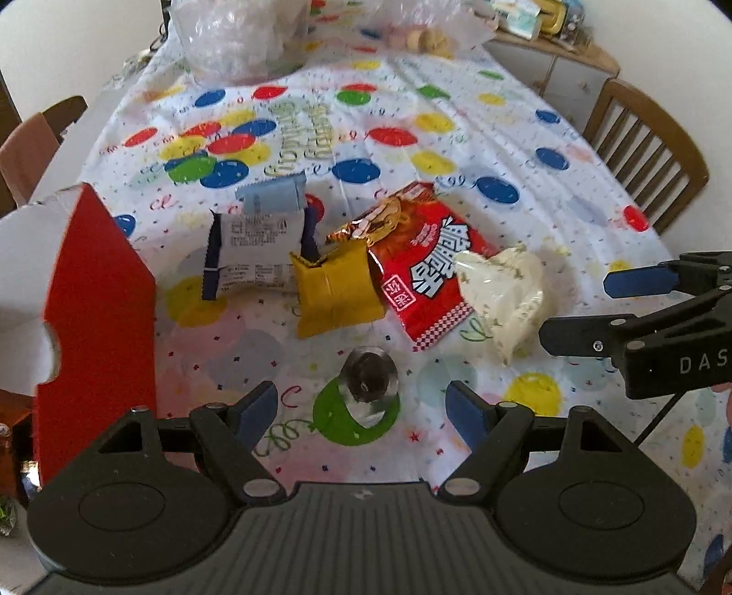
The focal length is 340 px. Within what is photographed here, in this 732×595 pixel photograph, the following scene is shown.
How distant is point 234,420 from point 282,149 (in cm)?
28.9

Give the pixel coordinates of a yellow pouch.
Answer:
[336,288]

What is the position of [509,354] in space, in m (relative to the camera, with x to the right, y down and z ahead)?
(0.089, 0.030, 0.192)

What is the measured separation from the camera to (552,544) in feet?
0.13

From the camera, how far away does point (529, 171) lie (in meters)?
0.32

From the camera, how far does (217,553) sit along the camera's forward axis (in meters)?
0.04

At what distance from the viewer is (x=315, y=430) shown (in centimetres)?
18.9

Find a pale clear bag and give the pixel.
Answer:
(508,284)

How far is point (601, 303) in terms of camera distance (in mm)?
243

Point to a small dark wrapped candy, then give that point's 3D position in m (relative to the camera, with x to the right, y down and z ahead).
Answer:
(368, 377), at (0.004, 0.044, 0.205)

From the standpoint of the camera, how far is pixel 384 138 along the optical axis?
0.33m

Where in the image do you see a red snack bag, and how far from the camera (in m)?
(425, 256), 0.224 m

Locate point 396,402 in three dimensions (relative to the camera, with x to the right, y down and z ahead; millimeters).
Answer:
(20, 59, 199)

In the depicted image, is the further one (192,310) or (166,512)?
(192,310)

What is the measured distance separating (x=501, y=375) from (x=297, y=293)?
5.84 inches

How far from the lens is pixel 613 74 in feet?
2.12

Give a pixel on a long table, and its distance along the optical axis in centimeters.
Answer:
(525, 137), 35.9 centimeters

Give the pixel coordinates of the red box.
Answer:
(100, 293)

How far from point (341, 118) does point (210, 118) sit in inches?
6.45

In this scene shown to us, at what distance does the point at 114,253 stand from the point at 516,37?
933 millimetres

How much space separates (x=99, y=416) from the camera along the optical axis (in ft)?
0.40

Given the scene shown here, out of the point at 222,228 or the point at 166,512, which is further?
the point at 222,228
